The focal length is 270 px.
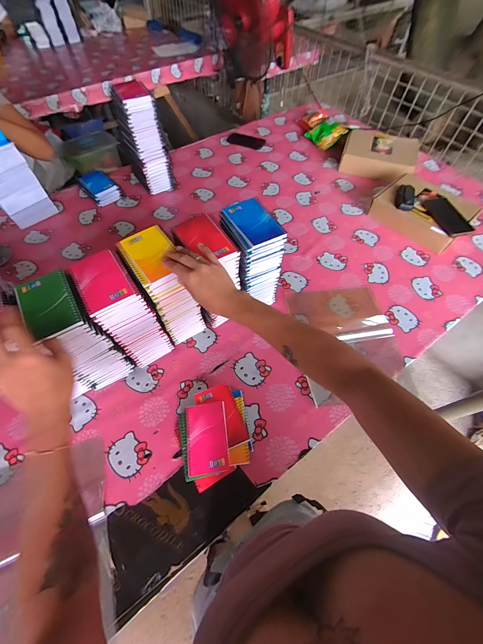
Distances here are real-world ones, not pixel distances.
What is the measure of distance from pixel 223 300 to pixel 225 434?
11.22 inches

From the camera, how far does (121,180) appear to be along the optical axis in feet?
3.545

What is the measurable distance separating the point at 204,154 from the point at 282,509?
1.323 meters

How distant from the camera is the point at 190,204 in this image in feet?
3.245

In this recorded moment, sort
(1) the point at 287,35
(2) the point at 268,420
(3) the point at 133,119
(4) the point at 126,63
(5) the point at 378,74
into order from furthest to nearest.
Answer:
(4) the point at 126,63, (1) the point at 287,35, (5) the point at 378,74, (3) the point at 133,119, (2) the point at 268,420

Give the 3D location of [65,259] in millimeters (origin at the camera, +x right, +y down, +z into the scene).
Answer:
(-562, -201, 851)

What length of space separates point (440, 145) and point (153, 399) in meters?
1.529

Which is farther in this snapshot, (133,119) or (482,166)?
(482,166)

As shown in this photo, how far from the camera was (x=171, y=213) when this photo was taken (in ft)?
3.147

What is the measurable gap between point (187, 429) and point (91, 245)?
682mm

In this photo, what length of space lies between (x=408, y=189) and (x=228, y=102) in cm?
191.5

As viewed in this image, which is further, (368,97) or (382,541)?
(368,97)

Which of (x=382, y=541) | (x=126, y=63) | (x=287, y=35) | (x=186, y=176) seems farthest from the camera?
(x=126, y=63)

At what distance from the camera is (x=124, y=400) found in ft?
2.010

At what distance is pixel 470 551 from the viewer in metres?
0.197

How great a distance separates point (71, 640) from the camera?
0.247 m

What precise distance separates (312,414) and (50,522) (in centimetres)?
48.3

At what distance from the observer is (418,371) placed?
1672mm

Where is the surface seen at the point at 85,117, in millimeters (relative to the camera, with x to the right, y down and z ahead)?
(-1226, -1606, 2095)

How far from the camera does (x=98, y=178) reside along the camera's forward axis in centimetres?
100.5

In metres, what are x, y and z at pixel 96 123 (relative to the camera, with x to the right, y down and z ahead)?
(-1.152, -1.580, 2.121)

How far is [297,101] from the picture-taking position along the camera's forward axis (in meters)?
1.670

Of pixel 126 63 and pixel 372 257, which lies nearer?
pixel 372 257
